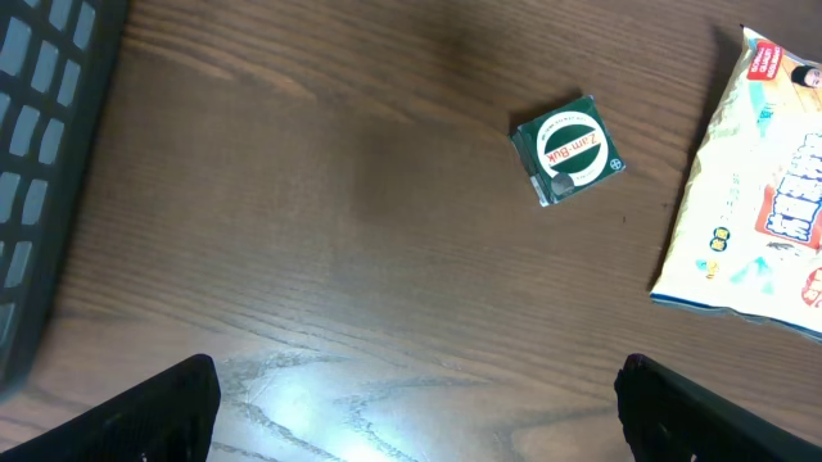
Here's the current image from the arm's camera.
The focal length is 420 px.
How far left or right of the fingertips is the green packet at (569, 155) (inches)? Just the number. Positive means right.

+4.5

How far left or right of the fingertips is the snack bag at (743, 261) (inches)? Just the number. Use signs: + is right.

+9.8

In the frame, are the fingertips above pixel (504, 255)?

no

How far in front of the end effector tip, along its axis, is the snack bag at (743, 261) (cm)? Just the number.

20.2

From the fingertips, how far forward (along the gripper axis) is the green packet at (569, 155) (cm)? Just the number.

22.9

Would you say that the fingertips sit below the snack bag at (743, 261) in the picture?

yes

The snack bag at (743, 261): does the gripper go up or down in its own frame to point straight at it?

down

